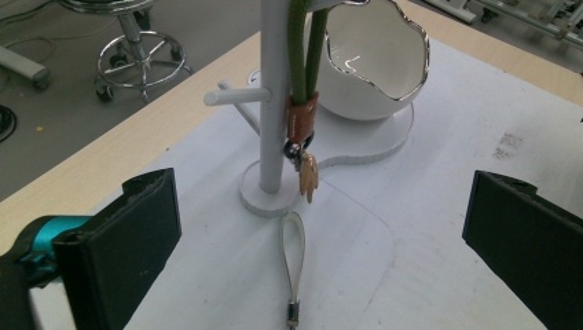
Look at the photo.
Prompt: Could you figure out which of the spot at pixel (450, 25) and the spot at pixel (57, 95) is farther away?
A) the spot at pixel (450, 25)
B) the spot at pixel (57, 95)
Response: B)

Prompt: For the spot at pixel (334, 183) and the spot at pixel (36, 63), which is farther from the camera?
A) the spot at pixel (334, 183)
B) the spot at pixel (36, 63)
Response: B)

Prompt: distance from camera to the spot at pixel (228, 237)?
A) 26.3 cm
B) 118.3 cm
C) 71.7 cm
D) 43.5 cm
Response: A)

